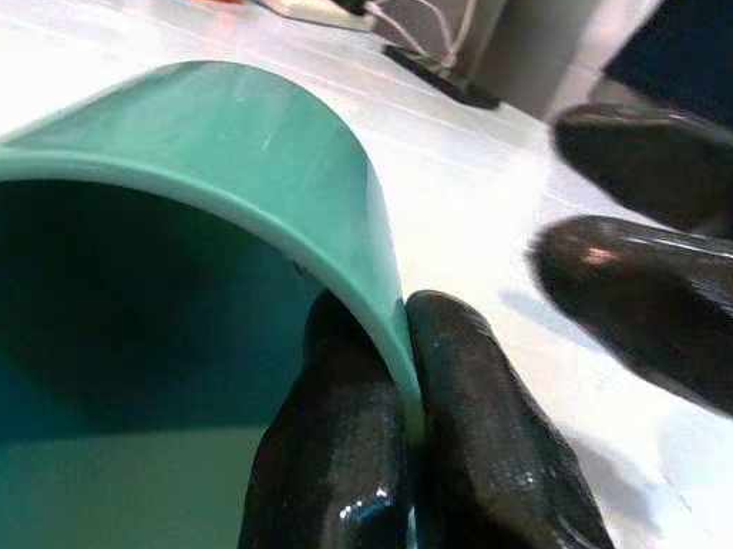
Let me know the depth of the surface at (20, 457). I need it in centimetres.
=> Estimated at 9.6 cm.
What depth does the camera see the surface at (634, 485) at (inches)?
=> Its depth is about 7.7 in.
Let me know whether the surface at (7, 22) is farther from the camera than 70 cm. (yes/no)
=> no
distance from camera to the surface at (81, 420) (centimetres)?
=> The depth is 11.1 cm.
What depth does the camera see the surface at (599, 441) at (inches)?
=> 8.2 in, roughly.
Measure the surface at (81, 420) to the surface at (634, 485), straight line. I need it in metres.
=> Somewhere around 0.174 m.
